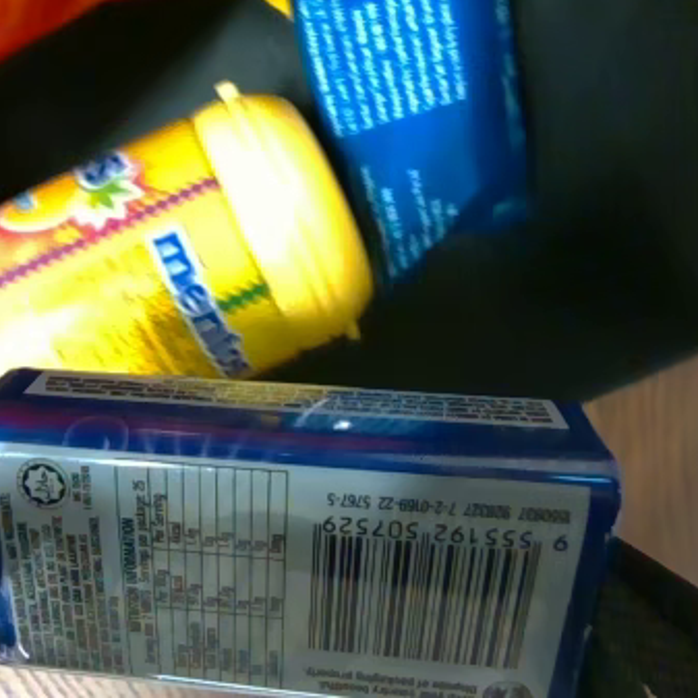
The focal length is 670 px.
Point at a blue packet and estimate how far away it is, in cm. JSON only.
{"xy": [400, 15], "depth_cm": 12.6}
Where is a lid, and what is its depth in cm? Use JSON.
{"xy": [264, 150], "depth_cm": 11.8}
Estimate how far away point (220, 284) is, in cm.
12.3
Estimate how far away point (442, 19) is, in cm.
12.6
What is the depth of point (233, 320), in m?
0.127
